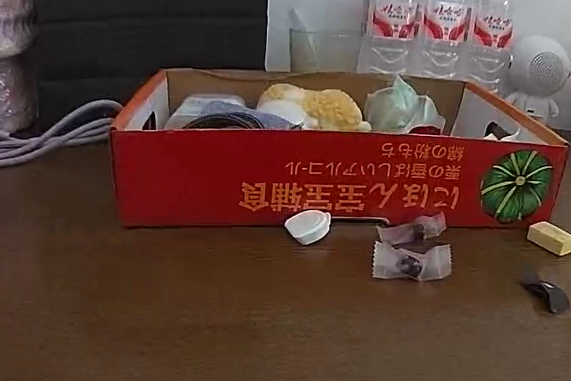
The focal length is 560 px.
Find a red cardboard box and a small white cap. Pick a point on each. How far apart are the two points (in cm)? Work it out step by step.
Red cardboard box: at (337, 191), depth ~ 37.4 cm
Small white cap: at (308, 226), depth ~ 36.1 cm
Gap in the image plane ~ 3.0 cm
Depth gap = 37.4 - 36.1 = 1.3 cm
Distance = sqrt(gap in the image plane**2 + depth gap**2) = sqrt(3.0**2 + 1.3**2) = 3.3 cm
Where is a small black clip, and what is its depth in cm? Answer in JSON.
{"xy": [545, 290], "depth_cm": 32.8}
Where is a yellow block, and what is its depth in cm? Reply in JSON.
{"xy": [549, 238], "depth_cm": 38.3}
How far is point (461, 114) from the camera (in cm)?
57.7
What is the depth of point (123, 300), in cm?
28.8
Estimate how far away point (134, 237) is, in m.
0.350
